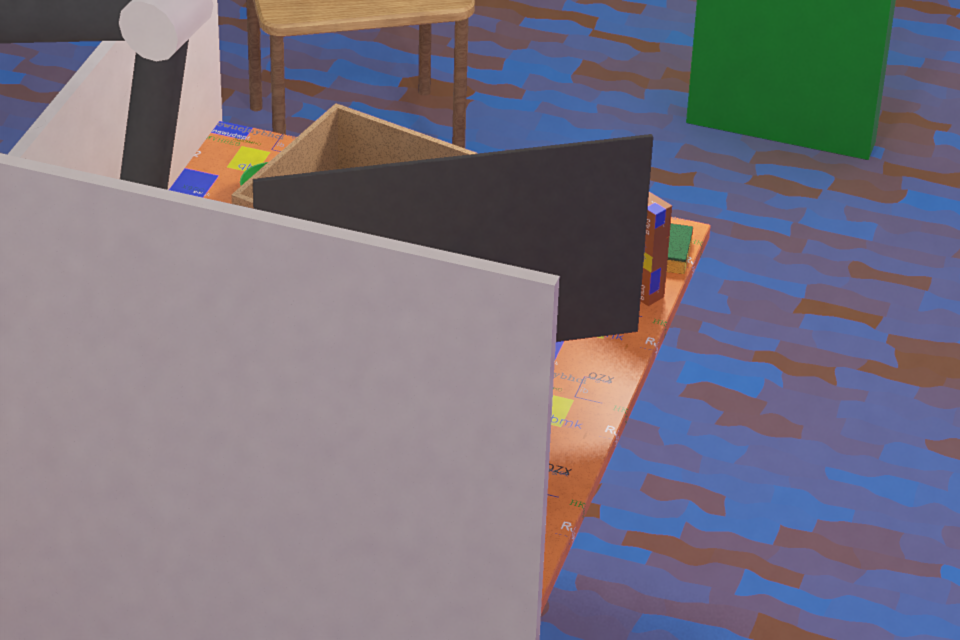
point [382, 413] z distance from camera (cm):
347
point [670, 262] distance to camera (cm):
424
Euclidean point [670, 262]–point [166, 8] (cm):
106
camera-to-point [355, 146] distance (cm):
433
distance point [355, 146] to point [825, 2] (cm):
162
